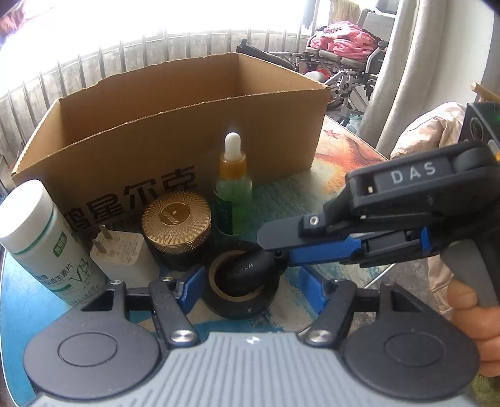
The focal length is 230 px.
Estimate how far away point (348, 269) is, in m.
0.207
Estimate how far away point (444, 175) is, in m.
0.072
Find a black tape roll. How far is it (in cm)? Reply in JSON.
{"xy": [240, 300], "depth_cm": 16.5}
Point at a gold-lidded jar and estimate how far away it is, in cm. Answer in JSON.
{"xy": [176, 219], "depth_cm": 17.8}
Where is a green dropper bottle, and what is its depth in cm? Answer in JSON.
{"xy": [232, 191], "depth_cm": 18.4}
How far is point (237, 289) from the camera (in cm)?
16.5
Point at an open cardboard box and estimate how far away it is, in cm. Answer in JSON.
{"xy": [174, 125], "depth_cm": 16.0}
